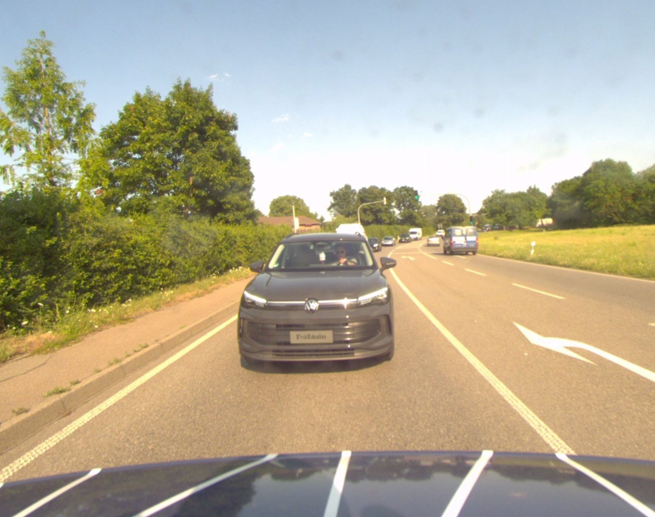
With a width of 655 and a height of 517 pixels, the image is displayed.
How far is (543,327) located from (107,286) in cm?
839

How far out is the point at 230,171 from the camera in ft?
75.0

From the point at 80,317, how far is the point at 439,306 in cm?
724

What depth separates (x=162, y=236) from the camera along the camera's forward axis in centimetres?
1267

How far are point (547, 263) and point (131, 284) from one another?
17554 millimetres

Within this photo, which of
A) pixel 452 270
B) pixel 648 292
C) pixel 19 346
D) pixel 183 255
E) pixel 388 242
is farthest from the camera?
pixel 388 242

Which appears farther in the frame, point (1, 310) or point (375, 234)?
point (375, 234)

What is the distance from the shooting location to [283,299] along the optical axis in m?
4.73

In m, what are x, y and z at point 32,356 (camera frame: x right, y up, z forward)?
(-4.01, -1.34, 5.98)

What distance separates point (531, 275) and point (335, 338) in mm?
13099

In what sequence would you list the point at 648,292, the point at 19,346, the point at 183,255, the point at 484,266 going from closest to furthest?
the point at 19,346 < the point at 648,292 < the point at 183,255 < the point at 484,266

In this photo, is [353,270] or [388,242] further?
[388,242]

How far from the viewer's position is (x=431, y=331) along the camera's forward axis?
715 centimetres

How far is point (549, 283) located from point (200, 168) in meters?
16.6

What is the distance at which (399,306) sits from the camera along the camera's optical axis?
9731 mm

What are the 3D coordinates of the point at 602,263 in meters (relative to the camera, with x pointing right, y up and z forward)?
(10.45, -0.16, 15.27)

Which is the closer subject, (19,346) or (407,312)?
(19,346)

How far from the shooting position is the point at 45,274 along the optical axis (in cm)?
762

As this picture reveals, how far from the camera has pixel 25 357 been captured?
603 cm

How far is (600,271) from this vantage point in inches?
576

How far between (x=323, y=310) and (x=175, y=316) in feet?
18.6

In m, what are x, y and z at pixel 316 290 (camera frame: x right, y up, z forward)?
(-0.12, -0.38, 5.01)

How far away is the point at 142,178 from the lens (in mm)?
21124
